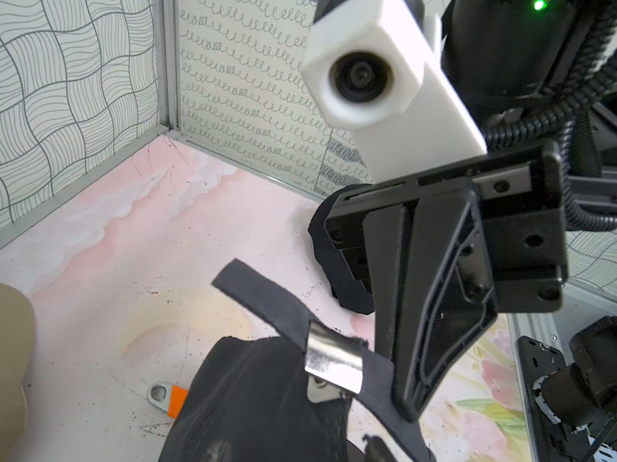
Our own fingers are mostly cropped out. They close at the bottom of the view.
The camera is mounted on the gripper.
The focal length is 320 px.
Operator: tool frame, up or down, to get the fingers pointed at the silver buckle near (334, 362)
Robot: up
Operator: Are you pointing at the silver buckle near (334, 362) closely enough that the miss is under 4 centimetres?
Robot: Yes
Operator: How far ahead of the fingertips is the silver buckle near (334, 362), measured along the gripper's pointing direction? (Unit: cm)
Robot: 1.4
